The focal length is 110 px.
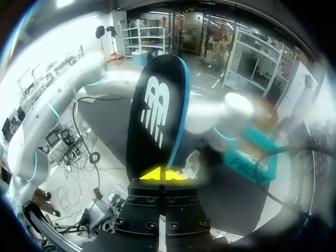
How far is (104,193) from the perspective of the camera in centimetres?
108.6

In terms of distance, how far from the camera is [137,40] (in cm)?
362.1

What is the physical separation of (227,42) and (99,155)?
196.15 inches

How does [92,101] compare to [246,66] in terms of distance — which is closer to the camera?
[92,101]

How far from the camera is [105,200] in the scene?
945mm

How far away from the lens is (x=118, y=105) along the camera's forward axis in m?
0.960

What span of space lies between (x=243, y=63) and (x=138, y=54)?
319.6 centimetres

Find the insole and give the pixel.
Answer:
(155,116)

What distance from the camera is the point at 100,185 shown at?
1.159m

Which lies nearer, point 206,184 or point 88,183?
point 206,184

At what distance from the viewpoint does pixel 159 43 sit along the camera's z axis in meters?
3.080

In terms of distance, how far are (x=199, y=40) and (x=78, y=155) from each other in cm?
602.1

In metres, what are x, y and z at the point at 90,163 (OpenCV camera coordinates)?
(-1.108, 0.538, 1.344)

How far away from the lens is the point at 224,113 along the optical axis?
269mm

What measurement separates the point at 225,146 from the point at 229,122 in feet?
0.326

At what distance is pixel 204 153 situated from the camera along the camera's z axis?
671 millimetres

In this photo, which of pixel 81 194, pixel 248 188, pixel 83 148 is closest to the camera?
pixel 248 188

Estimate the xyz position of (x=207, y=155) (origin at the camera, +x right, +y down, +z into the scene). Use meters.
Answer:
(0.276, 0.182, 0.660)
